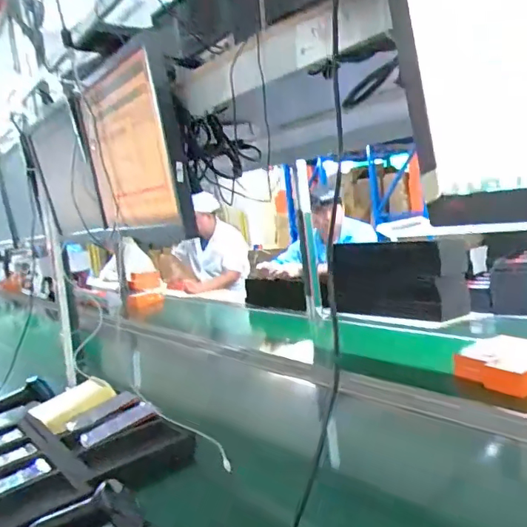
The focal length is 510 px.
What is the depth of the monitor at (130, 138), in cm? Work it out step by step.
Edges: (122, 47), (168, 245)
Actual span ≈ 36.5 cm
Span in the image = sqrt((168 - 122)^2 + (245 - 47)^2) = 203 px
Depth = focal length * actual span / span in the image = 510 * 36.5 / 203 = 91.7 cm
